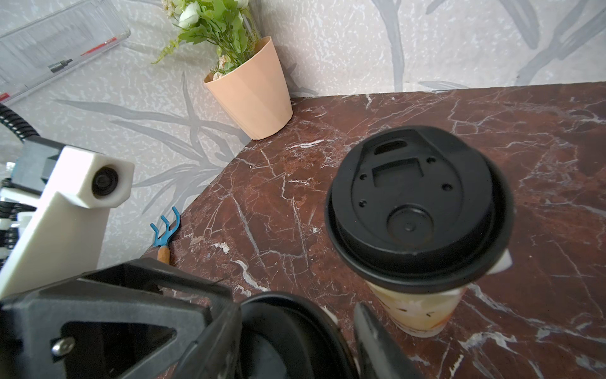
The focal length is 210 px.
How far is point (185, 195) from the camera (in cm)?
61.9
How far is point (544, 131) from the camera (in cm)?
28.6
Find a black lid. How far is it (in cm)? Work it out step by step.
Position in the image: (419, 203)
Endpoints: (386, 287), (454, 135)
Span in the image = √((454 − 386)² + (287 − 135)²) = 167 px
True span ≈ 7.8 cm
Distance = focal length × true span / span in the image = 210 × 7.8 / 167 = 9.8 cm
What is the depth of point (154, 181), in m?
0.559
